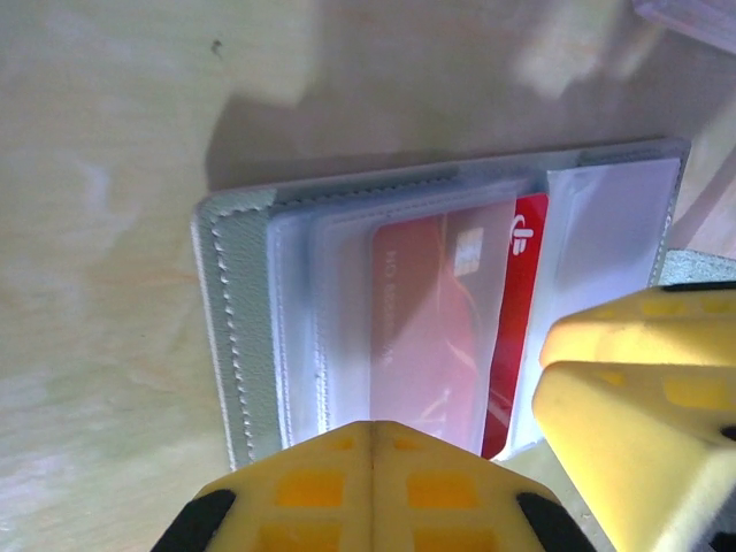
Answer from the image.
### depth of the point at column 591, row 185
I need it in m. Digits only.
0.122

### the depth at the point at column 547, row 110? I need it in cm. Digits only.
11.5

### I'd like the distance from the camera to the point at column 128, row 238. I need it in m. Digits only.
0.074

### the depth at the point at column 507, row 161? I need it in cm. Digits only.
11.1

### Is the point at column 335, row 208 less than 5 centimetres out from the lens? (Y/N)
N

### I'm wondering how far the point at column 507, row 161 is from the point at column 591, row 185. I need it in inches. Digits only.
1.1

